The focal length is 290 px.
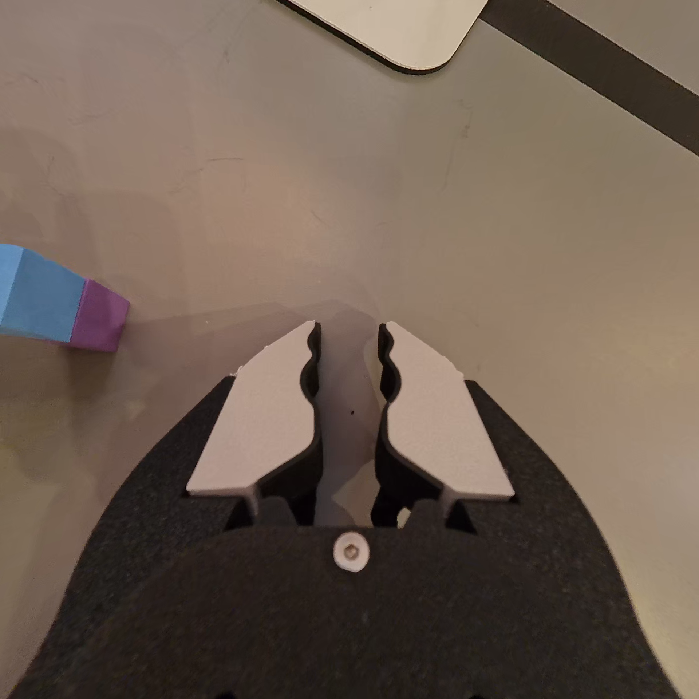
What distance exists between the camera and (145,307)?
13.9 centimetres

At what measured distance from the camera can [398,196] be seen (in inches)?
6.50

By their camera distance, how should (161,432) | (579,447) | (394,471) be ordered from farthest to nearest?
(579,447), (161,432), (394,471)

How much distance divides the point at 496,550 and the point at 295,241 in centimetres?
14.8

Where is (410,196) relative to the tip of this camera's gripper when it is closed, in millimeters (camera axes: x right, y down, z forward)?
(34, -76, 23)

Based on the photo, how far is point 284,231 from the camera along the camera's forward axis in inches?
6.06

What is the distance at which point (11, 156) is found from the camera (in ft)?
0.472

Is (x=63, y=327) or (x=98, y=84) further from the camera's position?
(x=98, y=84)

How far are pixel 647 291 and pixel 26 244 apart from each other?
12.94 inches

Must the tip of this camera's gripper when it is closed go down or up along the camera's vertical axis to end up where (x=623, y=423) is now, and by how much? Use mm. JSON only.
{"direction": "down", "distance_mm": 50}

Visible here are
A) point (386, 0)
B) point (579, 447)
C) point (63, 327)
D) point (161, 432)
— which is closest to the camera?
point (63, 327)

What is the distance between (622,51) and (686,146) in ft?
0.263

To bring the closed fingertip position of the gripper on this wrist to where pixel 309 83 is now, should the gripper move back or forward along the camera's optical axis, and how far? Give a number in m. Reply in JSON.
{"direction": "forward", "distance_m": 0.028}

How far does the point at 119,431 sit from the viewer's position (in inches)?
5.09

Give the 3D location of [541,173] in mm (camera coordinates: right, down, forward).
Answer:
(117, -107, 178)

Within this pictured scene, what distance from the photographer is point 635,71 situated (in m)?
0.200

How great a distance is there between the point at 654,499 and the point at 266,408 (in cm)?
20.2

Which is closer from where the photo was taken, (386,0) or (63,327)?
(63,327)

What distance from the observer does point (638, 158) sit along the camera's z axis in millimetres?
188

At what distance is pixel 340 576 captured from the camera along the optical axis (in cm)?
4.7

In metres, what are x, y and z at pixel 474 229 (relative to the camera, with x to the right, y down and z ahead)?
(0.071, -0.068, 0.167)

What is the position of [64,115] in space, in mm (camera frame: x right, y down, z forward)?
(-146, -120, 150)

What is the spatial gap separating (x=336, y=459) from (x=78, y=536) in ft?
0.360

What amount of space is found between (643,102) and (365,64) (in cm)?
18.8

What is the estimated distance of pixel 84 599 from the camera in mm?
47

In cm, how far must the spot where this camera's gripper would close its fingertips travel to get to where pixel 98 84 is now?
18.7

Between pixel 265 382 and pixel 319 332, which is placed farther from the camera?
pixel 319 332
